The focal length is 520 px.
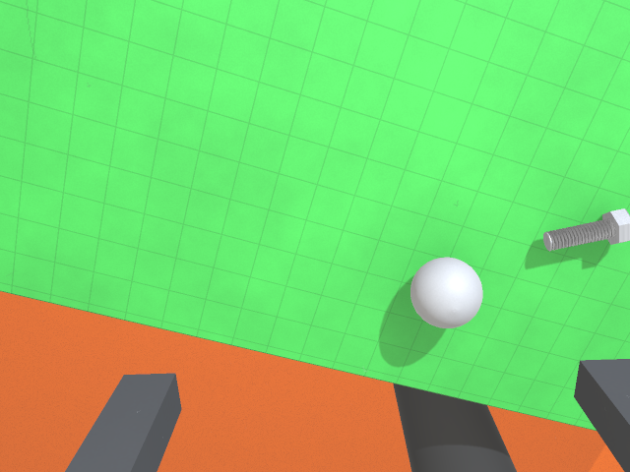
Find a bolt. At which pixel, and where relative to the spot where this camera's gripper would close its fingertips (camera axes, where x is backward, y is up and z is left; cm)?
(594, 231), offset (-15.4, 4.2, -14.4)

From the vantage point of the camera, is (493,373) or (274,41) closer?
(274,41)

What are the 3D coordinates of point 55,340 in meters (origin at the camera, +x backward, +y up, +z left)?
(-1.355, -0.268, 0.661)

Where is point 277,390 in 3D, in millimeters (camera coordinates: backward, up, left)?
(-1415, -421, 102)

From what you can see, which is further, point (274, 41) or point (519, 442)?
point (519, 442)

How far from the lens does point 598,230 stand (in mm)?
293

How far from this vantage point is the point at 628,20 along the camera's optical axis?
26.4 cm

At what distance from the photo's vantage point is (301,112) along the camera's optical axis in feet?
0.927

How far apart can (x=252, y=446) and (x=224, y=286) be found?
130.3cm

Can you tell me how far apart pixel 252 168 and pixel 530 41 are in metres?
0.164

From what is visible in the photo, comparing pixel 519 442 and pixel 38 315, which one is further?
pixel 519 442

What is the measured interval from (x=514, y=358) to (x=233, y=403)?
1.205m

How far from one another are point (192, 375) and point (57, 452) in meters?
0.476

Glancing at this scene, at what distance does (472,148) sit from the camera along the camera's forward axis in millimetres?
289

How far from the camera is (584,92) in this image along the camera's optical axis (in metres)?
0.277

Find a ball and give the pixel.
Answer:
(446, 292)

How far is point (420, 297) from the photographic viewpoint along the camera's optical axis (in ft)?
0.949

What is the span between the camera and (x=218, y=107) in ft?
0.925

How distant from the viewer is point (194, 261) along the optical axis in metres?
0.316
